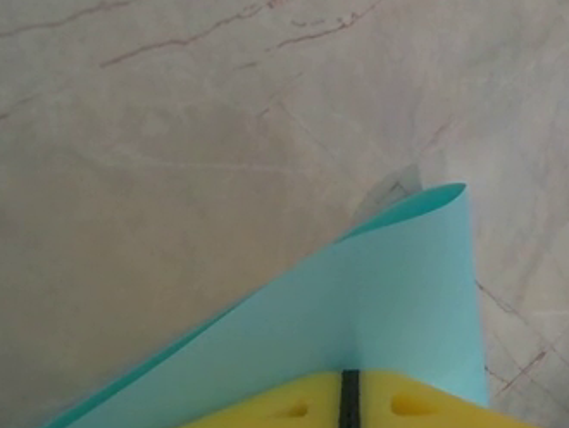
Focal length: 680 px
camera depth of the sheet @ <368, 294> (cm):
9
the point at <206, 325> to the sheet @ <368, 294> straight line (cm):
2
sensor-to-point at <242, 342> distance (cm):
8
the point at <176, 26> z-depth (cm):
6
